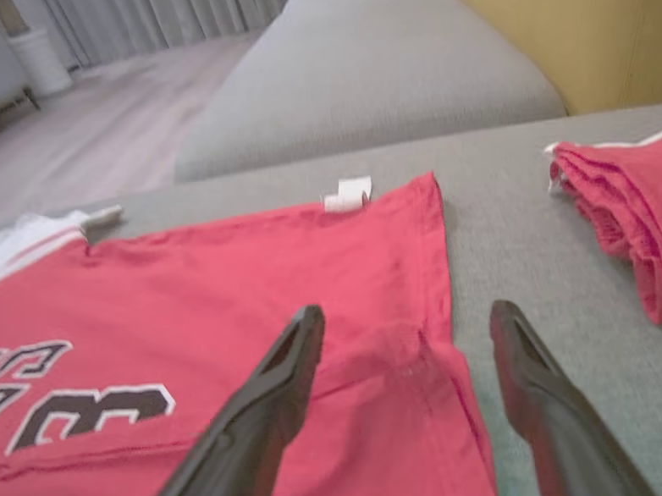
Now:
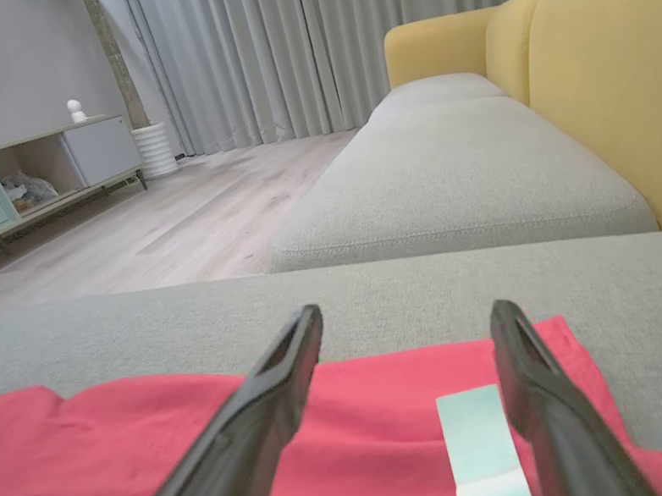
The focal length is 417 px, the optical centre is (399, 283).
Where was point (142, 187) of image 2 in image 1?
[34, 108]
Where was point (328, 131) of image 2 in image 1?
[243, 29]
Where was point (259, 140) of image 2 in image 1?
[163, 43]
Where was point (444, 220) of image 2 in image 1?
[356, 119]
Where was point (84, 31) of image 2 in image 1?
out of view
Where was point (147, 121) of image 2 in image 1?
[26, 27]
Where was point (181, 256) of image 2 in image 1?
[90, 183]
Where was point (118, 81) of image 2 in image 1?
out of view
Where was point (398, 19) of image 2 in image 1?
out of view
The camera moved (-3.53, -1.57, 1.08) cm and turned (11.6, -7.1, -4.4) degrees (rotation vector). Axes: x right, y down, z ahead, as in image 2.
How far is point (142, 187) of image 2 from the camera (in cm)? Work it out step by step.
Same point in image 1: (34, 108)
Lens distortion: too large to triangulate
Depth ≈ 288.1 cm
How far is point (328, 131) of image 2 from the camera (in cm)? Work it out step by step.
Same point in image 1: (243, 29)
Lens distortion: small
With the camera's turn undone = (243, 29) rotated by (-11.6, 7.1, 4.4) degrees = (325, 132)
Parallax in x = 325 - 328 = -3 px, too small to triangulate
Depth ≈ 358.2 cm
